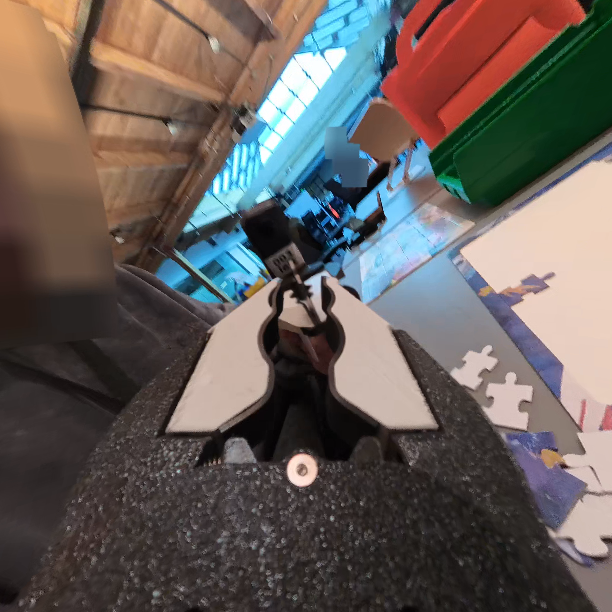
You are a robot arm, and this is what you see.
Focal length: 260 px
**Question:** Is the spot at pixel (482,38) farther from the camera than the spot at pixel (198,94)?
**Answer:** no

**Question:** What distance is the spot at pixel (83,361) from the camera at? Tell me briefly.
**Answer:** Looks like 287 mm.

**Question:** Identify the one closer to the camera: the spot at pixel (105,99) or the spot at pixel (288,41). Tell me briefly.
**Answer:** Pretty sure it's the spot at pixel (105,99).

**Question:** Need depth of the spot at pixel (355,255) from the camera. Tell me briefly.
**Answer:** Somewhere near 809 mm.

